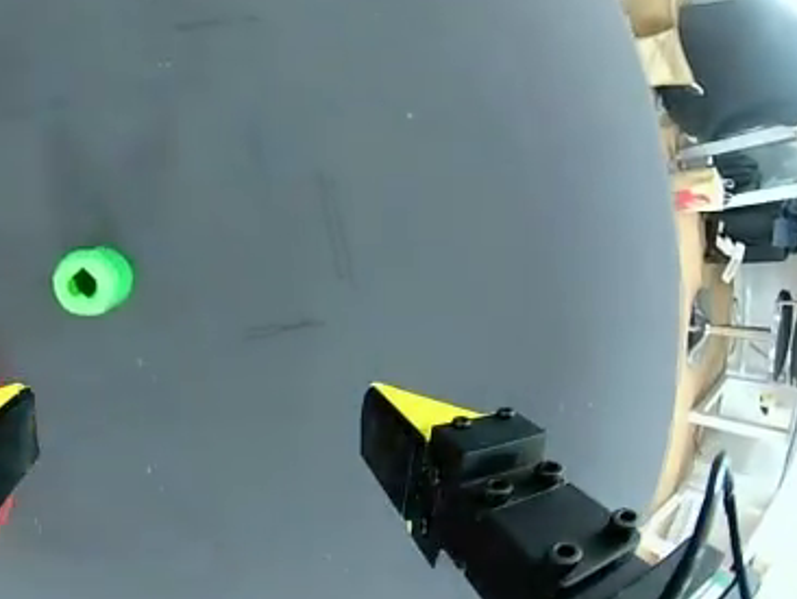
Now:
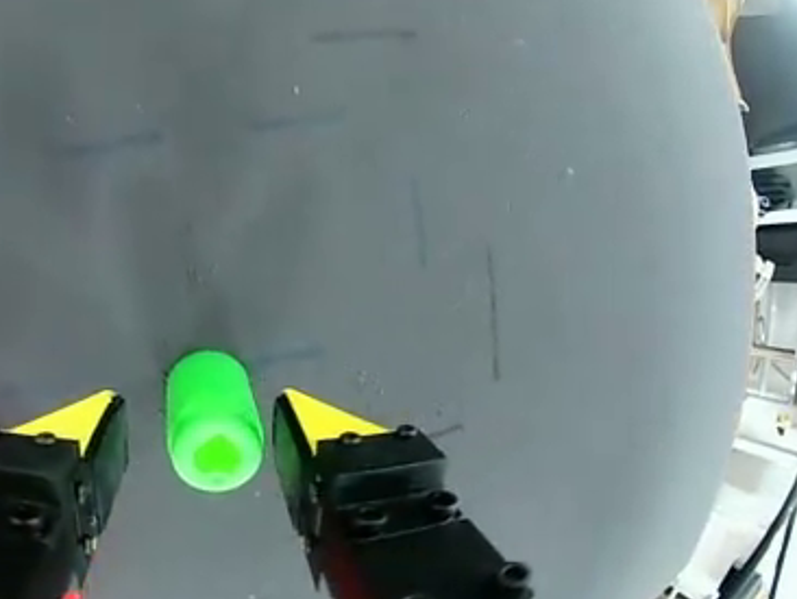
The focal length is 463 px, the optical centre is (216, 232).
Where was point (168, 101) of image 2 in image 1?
[79, 80]
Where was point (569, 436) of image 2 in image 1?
[442, 349]
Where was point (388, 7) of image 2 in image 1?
[244, 4]
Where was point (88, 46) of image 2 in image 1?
[27, 46]
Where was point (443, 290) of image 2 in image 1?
[287, 208]
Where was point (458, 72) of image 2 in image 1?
[300, 46]
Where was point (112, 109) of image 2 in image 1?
[42, 87]
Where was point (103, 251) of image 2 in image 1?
[34, 181]
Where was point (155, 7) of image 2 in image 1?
[73, 17]
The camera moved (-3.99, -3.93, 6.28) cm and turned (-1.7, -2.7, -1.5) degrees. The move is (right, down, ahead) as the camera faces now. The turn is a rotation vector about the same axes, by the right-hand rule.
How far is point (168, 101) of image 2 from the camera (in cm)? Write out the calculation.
Same point in image 1: (79, 80)
Lens distortion: too large to triangulate
Estimated depth: about 15.4 cm
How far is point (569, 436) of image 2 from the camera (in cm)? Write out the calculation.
Same point in image 1: (442, 349)
Lens distortion: too large to triangulate
Estimated depth: about 16.1 cm
